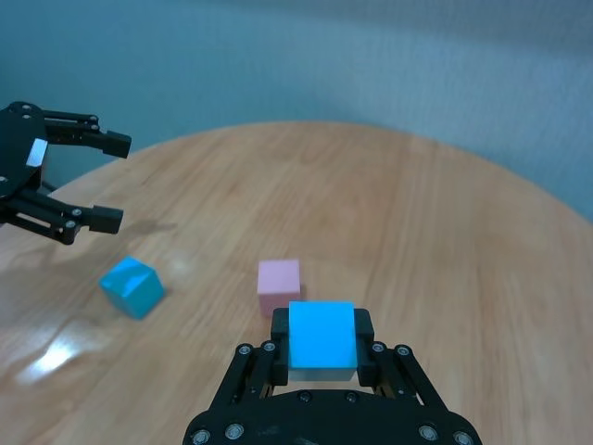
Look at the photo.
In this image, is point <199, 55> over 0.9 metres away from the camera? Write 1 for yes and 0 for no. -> 0
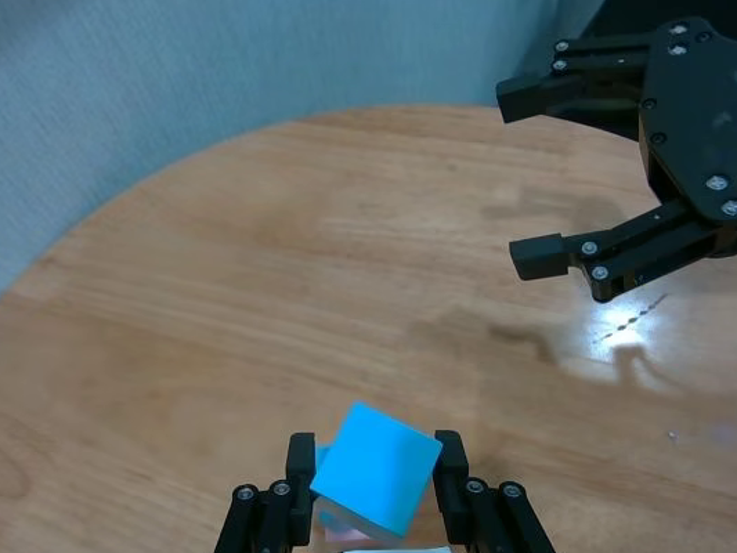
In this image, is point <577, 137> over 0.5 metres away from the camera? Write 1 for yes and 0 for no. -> 0
